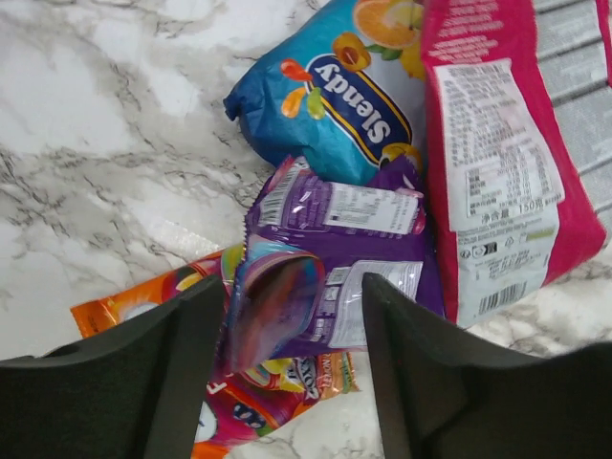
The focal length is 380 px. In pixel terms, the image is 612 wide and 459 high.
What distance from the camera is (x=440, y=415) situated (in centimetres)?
6.3

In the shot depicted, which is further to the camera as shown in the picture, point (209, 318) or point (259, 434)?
point (259, 434)

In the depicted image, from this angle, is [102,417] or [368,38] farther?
[368,38]

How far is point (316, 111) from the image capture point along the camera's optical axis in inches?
9.24

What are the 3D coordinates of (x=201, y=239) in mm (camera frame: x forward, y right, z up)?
(270, -78, -4)

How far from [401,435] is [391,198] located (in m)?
0.14

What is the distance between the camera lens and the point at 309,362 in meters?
0.24

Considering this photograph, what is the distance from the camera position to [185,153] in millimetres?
276

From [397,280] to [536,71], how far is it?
160mm

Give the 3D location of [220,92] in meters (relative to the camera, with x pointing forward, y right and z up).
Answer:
(0.284, -0.068, 0.108)

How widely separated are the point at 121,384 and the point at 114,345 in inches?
0.49

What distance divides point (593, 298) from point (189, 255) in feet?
1.07

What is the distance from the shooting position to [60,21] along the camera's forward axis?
27.4cm

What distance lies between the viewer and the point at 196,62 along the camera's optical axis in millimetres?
284

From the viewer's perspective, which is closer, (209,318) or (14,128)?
(209,318)

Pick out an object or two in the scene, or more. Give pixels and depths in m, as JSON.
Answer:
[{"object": "purple packet", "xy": [344, 250], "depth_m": 0.198}, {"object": "blue chip bag", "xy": [335, 86], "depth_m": 0.237}, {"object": "red-pink packet", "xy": [497, 163], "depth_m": 0.205}]

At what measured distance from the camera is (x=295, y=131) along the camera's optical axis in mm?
235

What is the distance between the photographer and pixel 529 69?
23.1 cm
